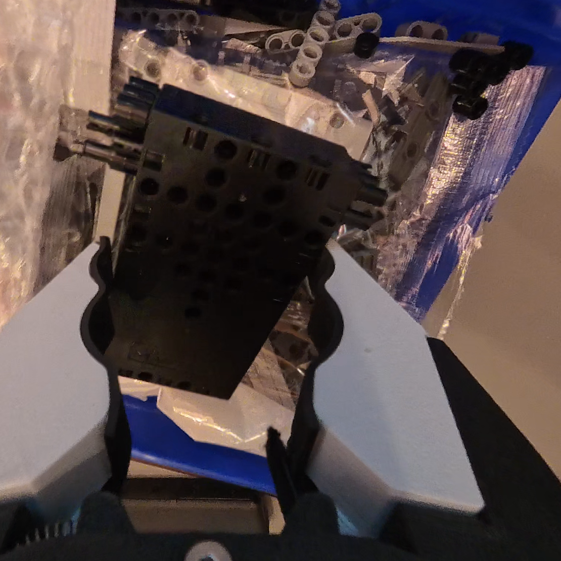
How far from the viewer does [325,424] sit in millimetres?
72

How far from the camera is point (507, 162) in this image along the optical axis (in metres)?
0.17

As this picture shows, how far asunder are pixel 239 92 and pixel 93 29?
4.8 centimetres

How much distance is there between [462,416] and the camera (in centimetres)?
7.9

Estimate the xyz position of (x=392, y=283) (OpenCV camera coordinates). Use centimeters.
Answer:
(4.5, 0.1, 18.4)

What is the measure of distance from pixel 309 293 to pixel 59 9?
0.12 m

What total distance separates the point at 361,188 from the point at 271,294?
4.1 cm

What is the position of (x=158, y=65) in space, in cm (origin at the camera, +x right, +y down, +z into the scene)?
(-4.1, -7.1, 13.0)

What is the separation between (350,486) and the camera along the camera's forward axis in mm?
68

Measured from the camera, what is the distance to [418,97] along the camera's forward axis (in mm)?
152

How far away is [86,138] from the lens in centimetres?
10.4

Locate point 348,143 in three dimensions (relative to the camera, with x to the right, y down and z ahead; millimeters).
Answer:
(21, -47, 144)

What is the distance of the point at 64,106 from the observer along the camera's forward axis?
0.10 meters

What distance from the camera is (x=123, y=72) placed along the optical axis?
13.1cm

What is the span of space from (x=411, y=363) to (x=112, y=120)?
91 mm

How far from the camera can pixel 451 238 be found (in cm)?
17.8
